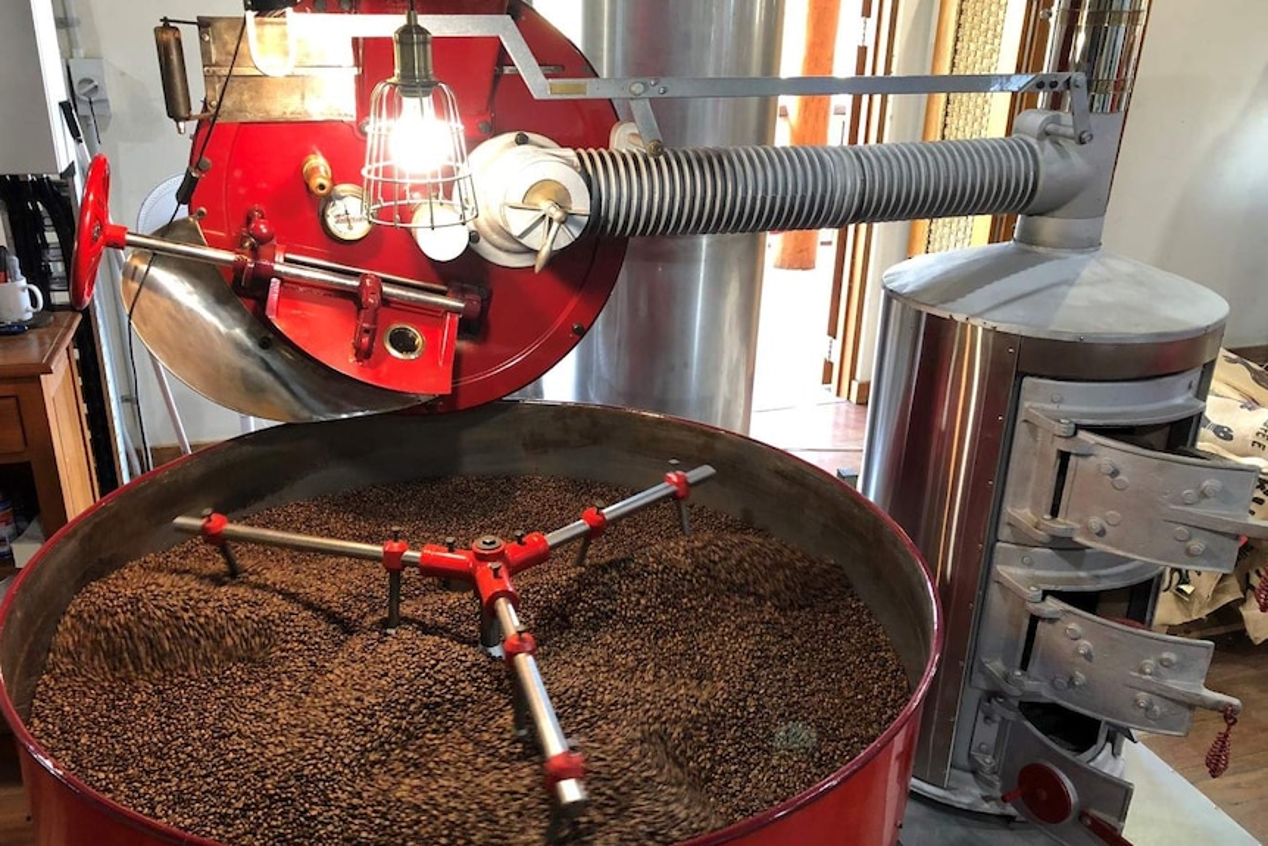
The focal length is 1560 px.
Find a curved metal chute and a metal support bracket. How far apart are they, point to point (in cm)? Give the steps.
Curved metal chute: pixel (233, 342), depth ≈ 276.7 cm
Metal support bracket: pixel (681, 84), depth ≈ 254.7 cm
Offset across the image ≈ 89.2 cm
Depth offset = 276.7 - 254.7 = 22.0 cm
Distance = sqrt(offset across the image^2 + depth offset^2) = sqrt(89.2^2 + 22.0^2) = 91.9 cm
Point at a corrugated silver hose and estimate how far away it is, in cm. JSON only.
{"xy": [802, 186], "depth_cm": 275.8}
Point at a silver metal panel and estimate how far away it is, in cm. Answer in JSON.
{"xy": [940, 483], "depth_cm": 297.1}
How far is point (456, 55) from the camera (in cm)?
267.8
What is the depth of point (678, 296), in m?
3.52
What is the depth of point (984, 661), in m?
2.98
